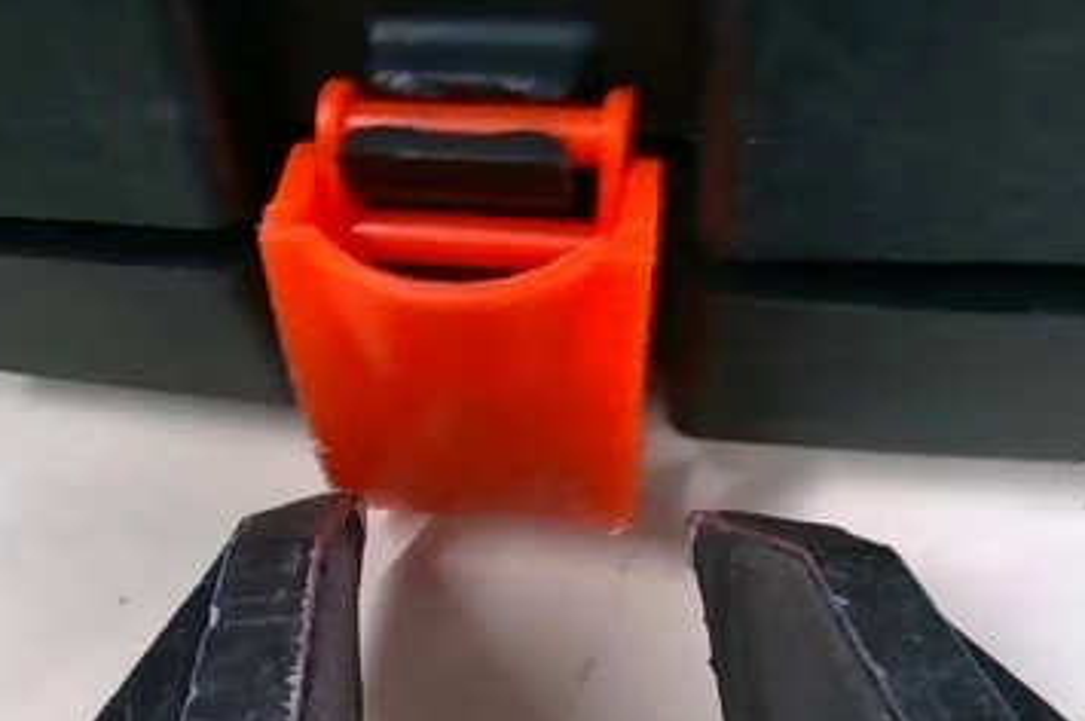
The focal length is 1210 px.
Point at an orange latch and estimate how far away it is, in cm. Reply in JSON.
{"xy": [463, 328], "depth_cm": 8.3}
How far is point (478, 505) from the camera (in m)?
0.10
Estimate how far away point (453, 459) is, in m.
0.10
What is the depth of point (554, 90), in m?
0.08
